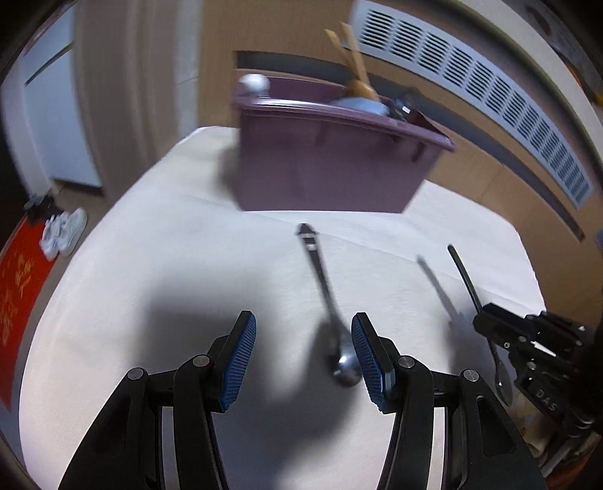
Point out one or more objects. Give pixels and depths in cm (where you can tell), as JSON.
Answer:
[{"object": "vent grille", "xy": [490, 94]}, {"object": "red mat", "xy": [19, 294]}, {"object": "purple utensil bin", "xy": [324, 166], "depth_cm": 17.4}, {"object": "metal spoon", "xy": [328, 302], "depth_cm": 16.3}]

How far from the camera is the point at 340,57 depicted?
206mm

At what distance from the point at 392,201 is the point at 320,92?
134 mm

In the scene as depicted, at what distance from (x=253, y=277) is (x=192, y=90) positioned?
12.27 inches

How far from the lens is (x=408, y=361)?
0.073 metres

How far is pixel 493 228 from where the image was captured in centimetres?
28.5

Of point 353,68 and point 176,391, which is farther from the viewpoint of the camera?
point 353,68

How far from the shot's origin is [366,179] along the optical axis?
19.3cm

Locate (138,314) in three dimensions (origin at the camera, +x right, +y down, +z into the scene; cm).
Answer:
(-11.2, 4.1, 12.5)

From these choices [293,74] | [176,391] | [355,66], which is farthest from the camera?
[293,74]

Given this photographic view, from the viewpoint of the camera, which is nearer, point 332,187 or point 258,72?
point 332,187

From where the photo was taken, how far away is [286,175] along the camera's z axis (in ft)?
0.580

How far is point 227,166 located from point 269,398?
0.226 m

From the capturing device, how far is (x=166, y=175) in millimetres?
207

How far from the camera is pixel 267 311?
0.494ft

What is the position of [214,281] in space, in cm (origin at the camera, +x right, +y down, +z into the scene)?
(-6.2, 1.9, 15.4)

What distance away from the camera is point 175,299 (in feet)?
0.457

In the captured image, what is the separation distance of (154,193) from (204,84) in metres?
0.206
